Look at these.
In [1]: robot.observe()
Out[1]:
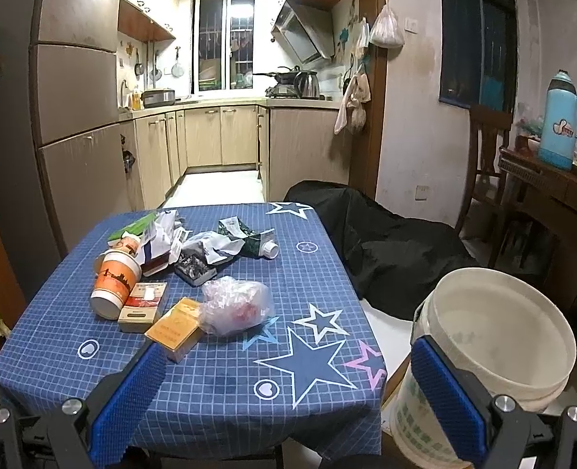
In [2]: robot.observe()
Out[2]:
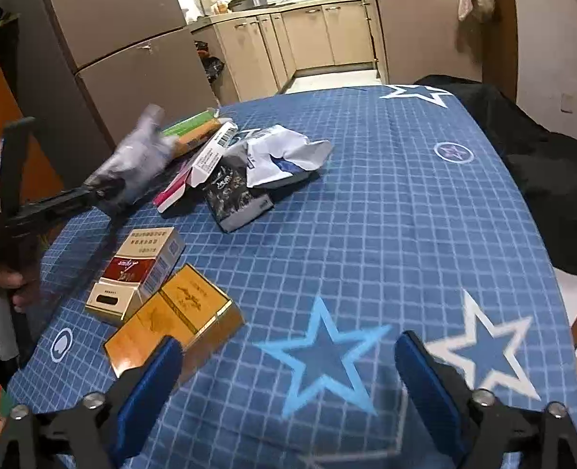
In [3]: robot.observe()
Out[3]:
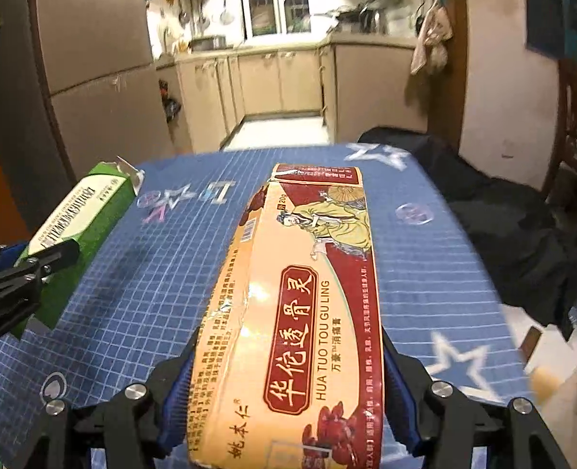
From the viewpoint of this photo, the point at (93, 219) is 0.2 m away.
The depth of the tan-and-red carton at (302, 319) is 0.1 m.
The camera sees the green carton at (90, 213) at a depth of 0.2 m.
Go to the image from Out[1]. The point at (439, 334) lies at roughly 0.3 m from the camera.
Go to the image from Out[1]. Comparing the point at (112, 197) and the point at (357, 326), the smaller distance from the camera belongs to the point at (357, 326).
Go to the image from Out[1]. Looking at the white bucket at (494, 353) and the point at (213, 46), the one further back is the point at (213, 46).
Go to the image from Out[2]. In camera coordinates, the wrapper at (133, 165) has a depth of 0.3 m.
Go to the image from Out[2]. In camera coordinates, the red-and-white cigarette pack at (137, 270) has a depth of 0.2 m.
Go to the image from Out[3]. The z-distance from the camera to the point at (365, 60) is 1.3 m.
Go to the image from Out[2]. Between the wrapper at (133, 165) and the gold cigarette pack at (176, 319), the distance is 0.2 m.
